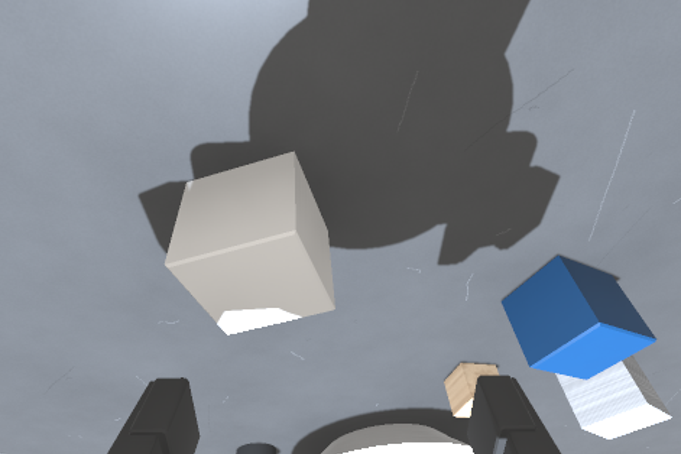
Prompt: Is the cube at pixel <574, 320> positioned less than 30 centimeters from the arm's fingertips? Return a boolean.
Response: true

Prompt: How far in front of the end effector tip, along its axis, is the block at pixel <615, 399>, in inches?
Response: About 2.7 inches along the axis.

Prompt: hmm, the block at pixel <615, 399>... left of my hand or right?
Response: Going by the photo, right.

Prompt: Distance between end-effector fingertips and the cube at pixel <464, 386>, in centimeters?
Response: About 14.7 centimeters.

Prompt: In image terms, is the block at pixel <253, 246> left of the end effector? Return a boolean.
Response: true

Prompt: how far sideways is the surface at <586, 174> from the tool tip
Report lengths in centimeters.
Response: About 9.4 centimeters right.

